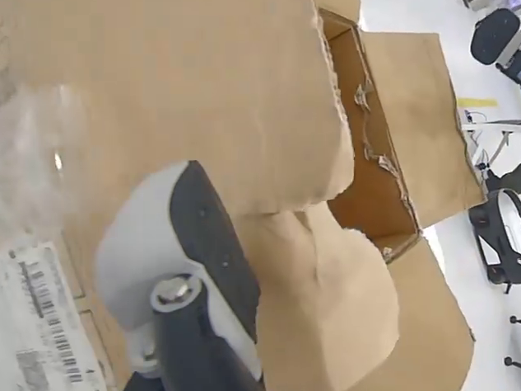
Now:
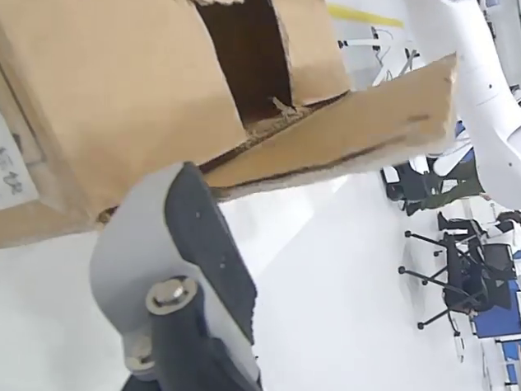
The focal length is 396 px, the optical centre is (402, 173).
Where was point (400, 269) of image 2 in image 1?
[506, 360]
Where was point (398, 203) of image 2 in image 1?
[501, 286]
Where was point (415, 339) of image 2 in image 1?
out of view
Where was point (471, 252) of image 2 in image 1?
out of view
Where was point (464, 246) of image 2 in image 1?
out of view
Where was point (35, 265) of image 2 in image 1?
out of view
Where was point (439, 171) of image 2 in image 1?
out of view
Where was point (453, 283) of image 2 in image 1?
out of view
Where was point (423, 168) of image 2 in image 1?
out of view
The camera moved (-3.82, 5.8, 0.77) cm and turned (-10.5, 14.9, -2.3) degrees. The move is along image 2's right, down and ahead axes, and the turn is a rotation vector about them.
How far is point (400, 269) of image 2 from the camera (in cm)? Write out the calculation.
Same point in image 1: (506, 360)
Lens distortion: small
Corrected for the turn = (506, 360) rotated by (10.5, -14.9, 2.3) degrees = (392, 275)
Shift in x = 392 - 400 = -8 px, too small to triangulate
Estimated depth ≈ 299.5 cm
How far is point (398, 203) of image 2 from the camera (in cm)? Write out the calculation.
Same point in image 1: (501, 286)
Lens distortion: small
Corrected for the turn = (501, 286) rotated by (10.5, -14.9, 2.3) degrees = (391, 210)
Shift in x = 391 - 398 = -7 px, too small to triangulate
Estimated depth ≈ 333.9 cm
